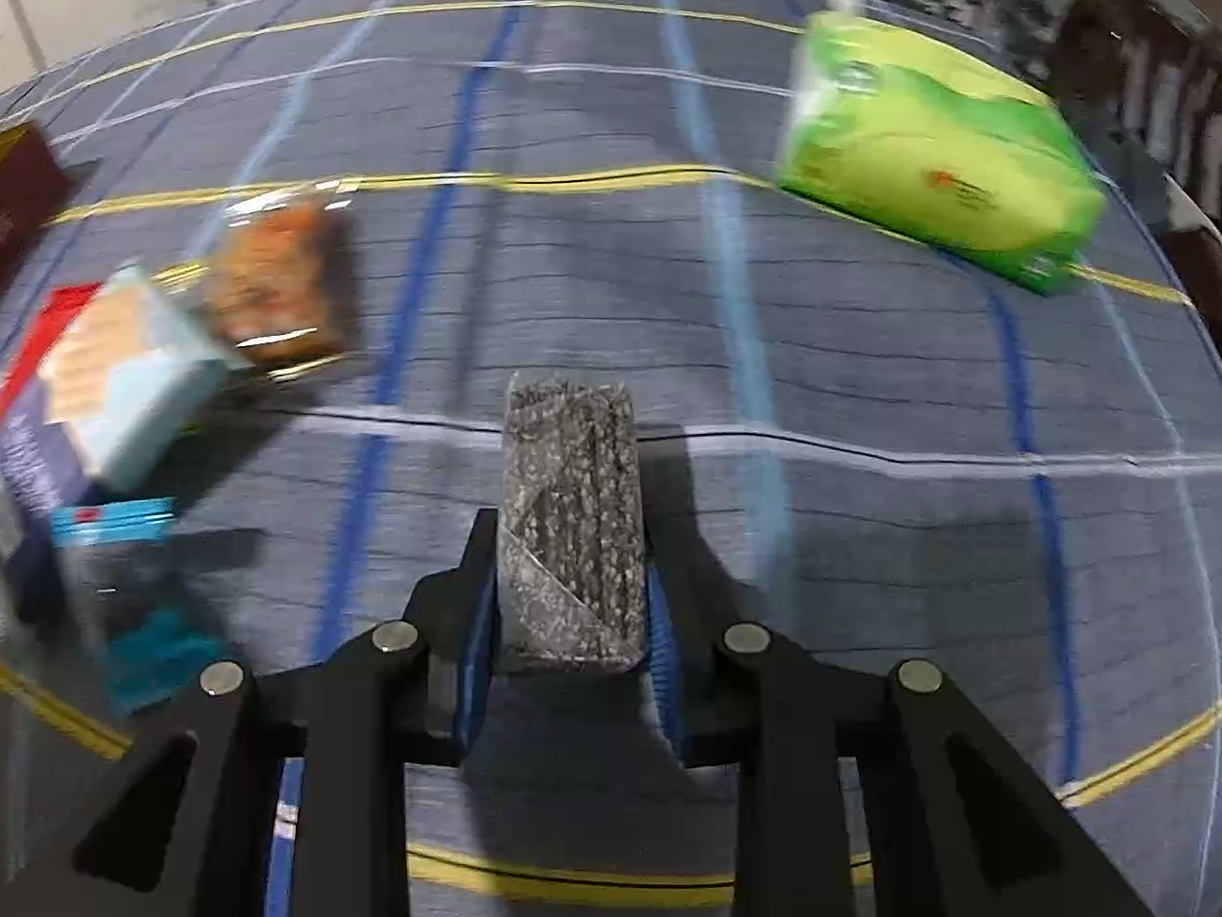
Looking at the grey speckled snack bar near (572, 524), how wide is it? Give it in inches. Answer in JSON.
=> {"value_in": 1.0}
For my depth test, please say which of the grey speckled snack bar near (572, 524) and the green tissue pack near (938, 165) is the farther object. Answer in JSON.
=> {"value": "green tissue pack"}
